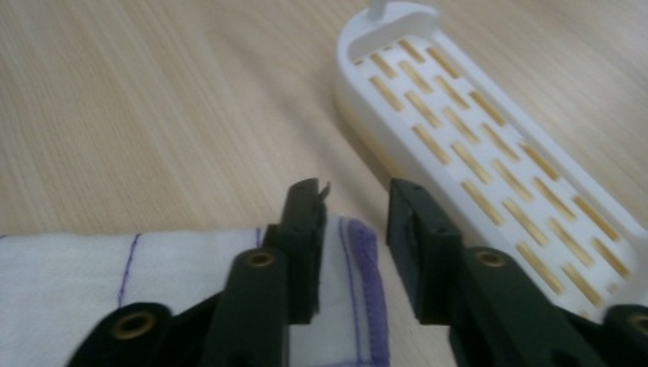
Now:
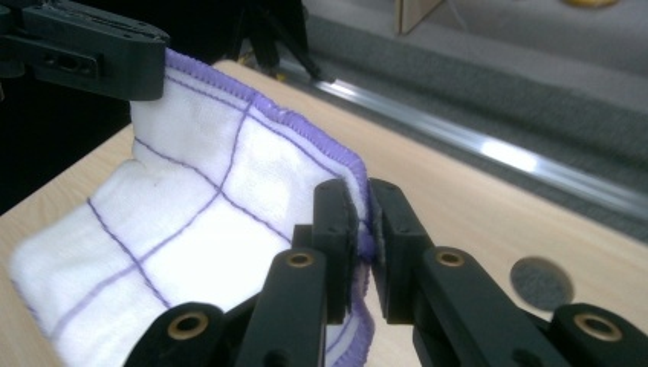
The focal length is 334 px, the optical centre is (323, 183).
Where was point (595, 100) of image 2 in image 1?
out of view
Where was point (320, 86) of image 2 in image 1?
out of view
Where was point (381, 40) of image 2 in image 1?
out of view
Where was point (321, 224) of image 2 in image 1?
on the gripper
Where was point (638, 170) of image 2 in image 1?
out of view
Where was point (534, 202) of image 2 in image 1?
out of view
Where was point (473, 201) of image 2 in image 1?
out of view
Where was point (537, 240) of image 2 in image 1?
out of view
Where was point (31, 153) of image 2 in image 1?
out of view
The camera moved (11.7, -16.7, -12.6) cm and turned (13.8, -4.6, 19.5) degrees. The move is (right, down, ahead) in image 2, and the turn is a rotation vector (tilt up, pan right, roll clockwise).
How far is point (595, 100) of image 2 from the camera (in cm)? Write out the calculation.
Match in image 1: out of view, so can't triangulate
Estimated depth: about 122.0 cm
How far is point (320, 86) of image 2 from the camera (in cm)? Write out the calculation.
Match in image 1: out of view, so can't triangulate
Estimated depth: about 158.0 cm
